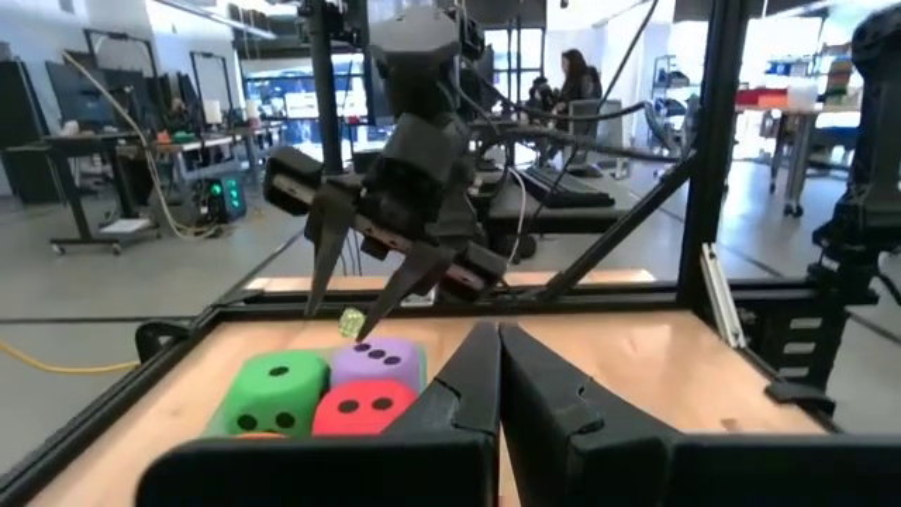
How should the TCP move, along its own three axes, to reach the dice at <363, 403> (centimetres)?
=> 8.4cm left; 18.0cm down; 20.9cm forward
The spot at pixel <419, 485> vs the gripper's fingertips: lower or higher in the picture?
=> lower
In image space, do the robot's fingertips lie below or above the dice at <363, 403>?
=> above
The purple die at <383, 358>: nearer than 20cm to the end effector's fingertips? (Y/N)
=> N
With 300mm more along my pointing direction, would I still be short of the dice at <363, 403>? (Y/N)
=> N
